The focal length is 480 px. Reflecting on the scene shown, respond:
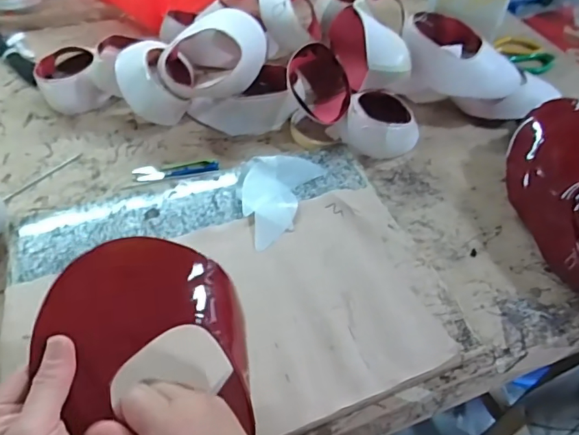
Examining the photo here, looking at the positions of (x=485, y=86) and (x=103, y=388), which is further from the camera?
(x=485, y=86)

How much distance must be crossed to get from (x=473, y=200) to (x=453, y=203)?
2.8 centimetres

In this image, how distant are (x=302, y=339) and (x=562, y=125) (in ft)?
1.33

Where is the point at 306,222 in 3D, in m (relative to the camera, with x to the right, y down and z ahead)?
(0.019, 0.004, 0.525)

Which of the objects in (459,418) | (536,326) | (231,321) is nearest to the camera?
(231,321)

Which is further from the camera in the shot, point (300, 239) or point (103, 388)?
point (300, 239)

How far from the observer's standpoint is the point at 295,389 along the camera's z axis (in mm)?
415

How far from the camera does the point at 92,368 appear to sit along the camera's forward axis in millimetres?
315

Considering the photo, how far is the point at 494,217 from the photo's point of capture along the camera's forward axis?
0.57m

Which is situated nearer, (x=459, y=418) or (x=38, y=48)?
(x=38, y=48)

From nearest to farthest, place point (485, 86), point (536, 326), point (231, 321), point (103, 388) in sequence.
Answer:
point (103, 388) < point (231, 321) < point (536, 326) < point (485, 86)

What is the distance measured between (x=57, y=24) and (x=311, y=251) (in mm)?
617

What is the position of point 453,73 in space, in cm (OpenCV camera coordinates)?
(22.5, -19.7, 63.3)

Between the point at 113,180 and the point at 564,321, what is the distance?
0.52 meters

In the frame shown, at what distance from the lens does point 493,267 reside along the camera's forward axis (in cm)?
52.6

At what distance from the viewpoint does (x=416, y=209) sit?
0.57m

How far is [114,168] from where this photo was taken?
0.59 meters

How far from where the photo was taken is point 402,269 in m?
0.49

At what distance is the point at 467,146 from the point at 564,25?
76.46 inches

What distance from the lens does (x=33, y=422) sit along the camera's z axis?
0.915ft

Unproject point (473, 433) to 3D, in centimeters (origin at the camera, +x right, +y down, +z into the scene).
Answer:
(41.0, 47.5, 111.0)

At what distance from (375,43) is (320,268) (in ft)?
1.03

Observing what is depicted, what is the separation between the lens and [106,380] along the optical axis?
1.040 ft
